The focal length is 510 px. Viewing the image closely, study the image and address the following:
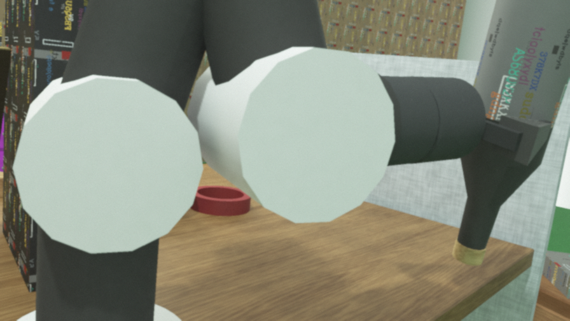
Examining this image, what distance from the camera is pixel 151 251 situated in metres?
0.329

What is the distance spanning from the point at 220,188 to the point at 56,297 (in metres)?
0.557

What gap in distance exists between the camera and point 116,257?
307mm

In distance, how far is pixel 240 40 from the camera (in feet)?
0.957

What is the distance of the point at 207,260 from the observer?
0.600 m

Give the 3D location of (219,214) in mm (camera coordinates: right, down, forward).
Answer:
(-100, 84, 781)

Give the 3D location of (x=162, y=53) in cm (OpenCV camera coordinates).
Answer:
(-7.1, -6.2, 29.5)

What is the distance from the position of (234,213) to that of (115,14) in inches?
20.81

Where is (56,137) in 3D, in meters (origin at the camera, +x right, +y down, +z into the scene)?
(-0.119, -0.012, 0.265)

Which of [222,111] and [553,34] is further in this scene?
[553,34]

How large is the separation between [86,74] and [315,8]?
142 mm

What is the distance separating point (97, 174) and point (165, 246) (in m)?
0.370

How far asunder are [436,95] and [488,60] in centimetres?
11.0

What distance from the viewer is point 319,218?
29.2 cm

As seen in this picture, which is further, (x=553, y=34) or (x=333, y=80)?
(x=553, y=34)

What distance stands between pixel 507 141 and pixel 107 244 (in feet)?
0.960

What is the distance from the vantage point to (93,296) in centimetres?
30.5

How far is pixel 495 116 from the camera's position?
17.46 inches

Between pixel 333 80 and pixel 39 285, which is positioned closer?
pixel 333 80

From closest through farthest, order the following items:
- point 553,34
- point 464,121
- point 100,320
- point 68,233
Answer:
point 68,233 → point 100,320 → point 464,121 → point 553,34

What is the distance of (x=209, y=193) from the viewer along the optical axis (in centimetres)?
85.8

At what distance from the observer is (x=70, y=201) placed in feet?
0.898

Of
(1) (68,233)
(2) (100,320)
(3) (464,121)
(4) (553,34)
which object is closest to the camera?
(1) (68,233)
